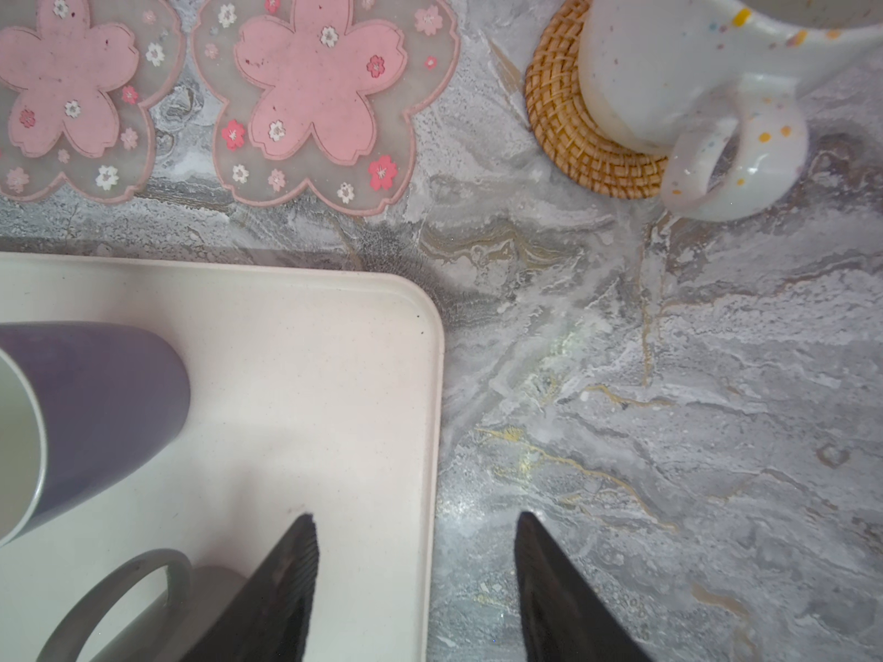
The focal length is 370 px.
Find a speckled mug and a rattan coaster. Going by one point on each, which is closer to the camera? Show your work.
Speckled mug: pixel (691, 70), depth ≈ 11.8 cm
Rattan coaster: pixel (614, 171), depth ≈ 19.2 cm
Compare the depths: 11.8 < 19.2
Closer: speckled mug
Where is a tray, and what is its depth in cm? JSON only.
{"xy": [312, 352], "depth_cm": 21.7}
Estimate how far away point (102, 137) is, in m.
0.227
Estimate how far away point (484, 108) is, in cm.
20.3
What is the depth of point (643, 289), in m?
0.198
